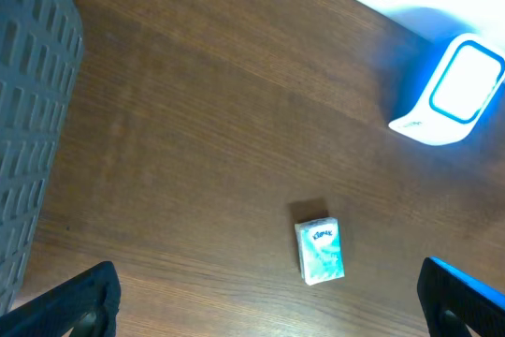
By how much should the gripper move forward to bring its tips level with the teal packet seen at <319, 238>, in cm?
~23.3 centimetres
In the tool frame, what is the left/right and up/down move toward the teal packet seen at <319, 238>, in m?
right: 0.060 metres / down: 0.171 metres
